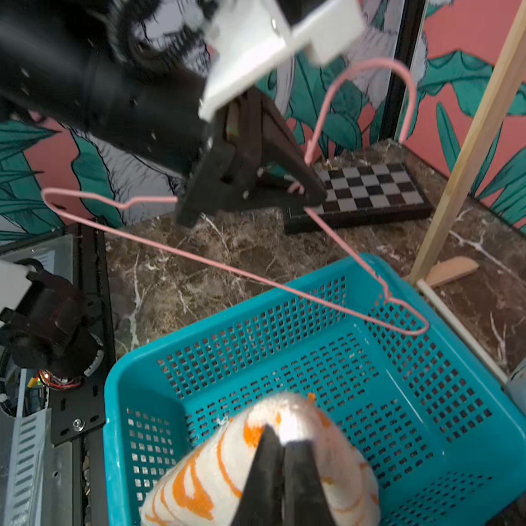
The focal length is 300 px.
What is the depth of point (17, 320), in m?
0.311
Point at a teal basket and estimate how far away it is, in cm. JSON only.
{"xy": [410, 395], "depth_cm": 37.3}
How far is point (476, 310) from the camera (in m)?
0.458
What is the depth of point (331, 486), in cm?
9.8
